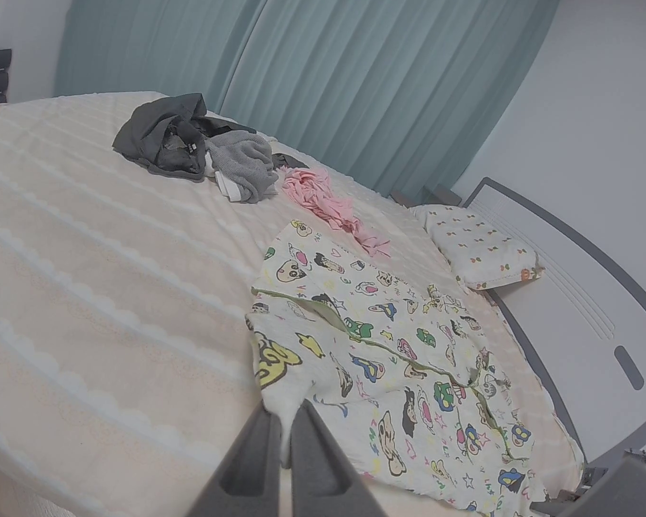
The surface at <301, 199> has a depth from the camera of 63 cm.
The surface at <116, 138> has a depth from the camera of 39 cm.
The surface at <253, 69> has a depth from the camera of 128 cm.
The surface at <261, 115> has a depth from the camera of 144 cm.
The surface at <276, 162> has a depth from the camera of 79 cm.
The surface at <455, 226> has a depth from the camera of 114 cm.
